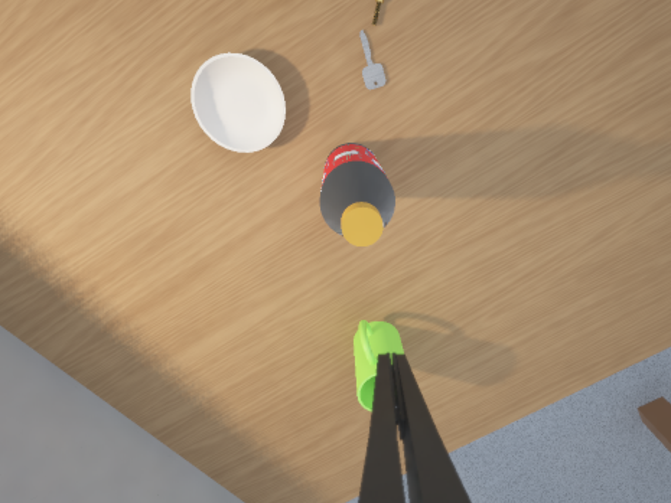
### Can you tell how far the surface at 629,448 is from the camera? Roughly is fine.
199cm, roughly.

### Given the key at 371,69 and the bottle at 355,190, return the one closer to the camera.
The bottle is nearer the lens.

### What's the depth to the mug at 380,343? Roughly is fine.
The depth is 49cm.

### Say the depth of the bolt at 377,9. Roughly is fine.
About 38cm.

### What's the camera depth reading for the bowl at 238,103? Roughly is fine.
42cm from the camera.

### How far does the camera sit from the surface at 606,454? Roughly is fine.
200cm or so.

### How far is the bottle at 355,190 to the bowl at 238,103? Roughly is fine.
Best guess: 21cm.

